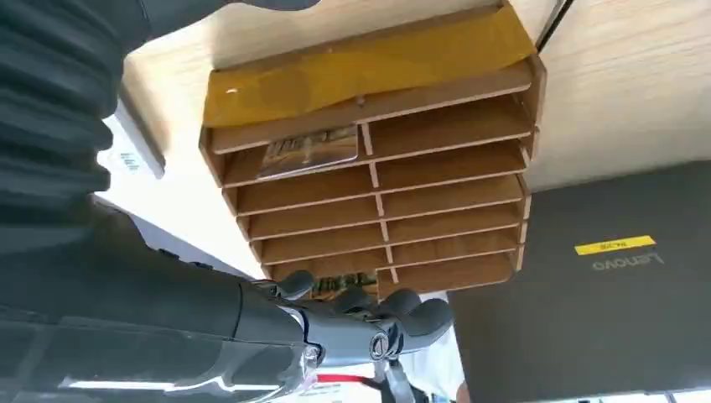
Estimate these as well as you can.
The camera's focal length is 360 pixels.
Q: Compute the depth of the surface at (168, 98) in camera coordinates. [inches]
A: 10.7
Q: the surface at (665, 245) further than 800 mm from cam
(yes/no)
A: no
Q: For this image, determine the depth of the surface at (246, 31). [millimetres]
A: 231
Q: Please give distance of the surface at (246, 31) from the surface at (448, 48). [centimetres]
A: 12.8
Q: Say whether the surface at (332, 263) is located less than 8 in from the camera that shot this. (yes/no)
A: no
